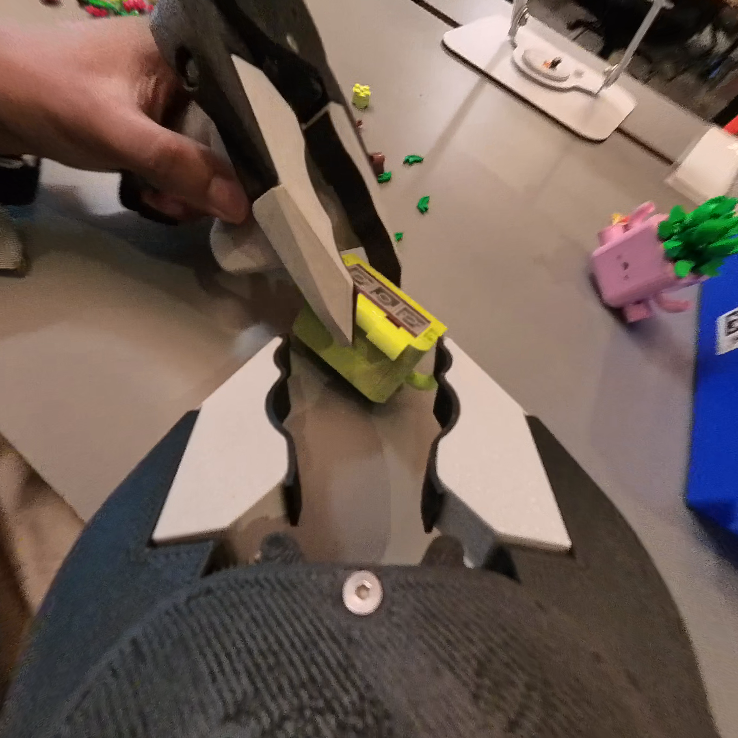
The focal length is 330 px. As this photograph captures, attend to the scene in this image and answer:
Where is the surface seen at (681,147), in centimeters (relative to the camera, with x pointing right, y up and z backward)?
(38.1, 27.0, -40.1)

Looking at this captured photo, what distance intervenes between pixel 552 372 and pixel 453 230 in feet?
0.416

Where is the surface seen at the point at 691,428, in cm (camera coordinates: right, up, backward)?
(21.1, -3.8, -21.7)

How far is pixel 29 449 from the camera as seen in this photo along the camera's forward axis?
137 mm

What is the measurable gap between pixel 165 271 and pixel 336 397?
0.401 feet

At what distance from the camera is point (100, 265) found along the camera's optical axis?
178 millimetres

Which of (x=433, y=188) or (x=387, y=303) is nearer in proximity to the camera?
(x=387, y=303)

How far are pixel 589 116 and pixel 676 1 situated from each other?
2113mm

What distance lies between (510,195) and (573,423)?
0.203m

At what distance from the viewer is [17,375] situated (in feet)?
0.483

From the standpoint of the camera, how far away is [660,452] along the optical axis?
0.206 m

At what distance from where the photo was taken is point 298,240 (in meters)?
0.116

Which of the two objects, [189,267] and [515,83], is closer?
[189,267]

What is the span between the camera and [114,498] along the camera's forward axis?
0.067 metres

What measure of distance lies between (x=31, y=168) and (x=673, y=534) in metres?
0.398

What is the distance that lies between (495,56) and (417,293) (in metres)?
0.386

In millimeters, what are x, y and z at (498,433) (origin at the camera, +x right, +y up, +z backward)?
(33, -16, -84)

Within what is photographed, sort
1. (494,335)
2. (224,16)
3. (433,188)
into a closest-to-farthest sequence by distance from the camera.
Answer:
(224,16)
(494,335)
(433,188)

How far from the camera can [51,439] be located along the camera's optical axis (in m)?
0.140

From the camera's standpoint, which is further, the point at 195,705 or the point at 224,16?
the point at 224,16

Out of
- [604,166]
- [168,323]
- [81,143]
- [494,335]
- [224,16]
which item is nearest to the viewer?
[224,16]

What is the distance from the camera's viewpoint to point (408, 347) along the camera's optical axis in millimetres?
140

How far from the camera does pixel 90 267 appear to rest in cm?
17.6
